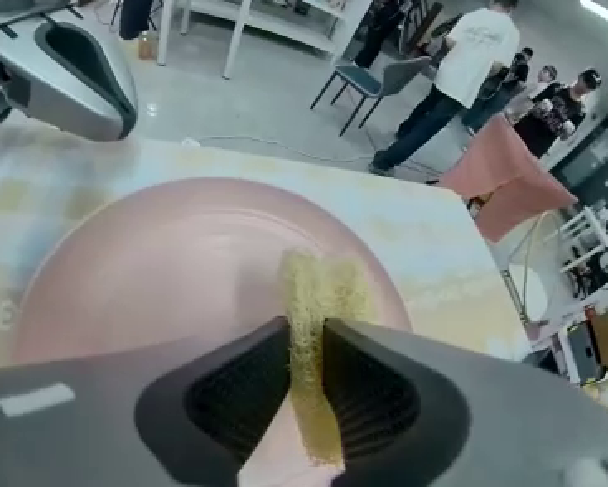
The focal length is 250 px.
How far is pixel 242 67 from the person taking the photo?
175.6 cm

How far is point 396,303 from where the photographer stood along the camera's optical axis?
0.635ft

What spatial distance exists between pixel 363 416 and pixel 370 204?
237 millimetres

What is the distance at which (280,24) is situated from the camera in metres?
2.19

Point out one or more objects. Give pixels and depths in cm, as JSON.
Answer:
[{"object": "plate", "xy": [148, 269], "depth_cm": 15.7}, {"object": "sponge", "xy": [310, 295], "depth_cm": 11.2}]

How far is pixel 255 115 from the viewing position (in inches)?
60.55

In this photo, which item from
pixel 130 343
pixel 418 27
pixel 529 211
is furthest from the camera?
pixel 418 27

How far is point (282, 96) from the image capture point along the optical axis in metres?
1.76

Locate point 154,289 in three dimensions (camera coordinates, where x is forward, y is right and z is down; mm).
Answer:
(156, -99, 33)

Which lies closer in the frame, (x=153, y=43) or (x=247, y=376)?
(x=247, y=376)

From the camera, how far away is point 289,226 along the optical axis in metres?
0.21

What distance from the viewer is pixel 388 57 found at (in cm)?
334.1

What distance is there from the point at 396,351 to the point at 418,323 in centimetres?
18.3

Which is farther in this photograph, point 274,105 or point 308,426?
point 274,105

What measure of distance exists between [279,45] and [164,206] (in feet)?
9.79

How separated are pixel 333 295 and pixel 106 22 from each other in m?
3.10

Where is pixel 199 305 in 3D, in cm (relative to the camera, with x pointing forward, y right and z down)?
(16.6, -7.1, 4.4)

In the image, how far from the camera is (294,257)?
121mm
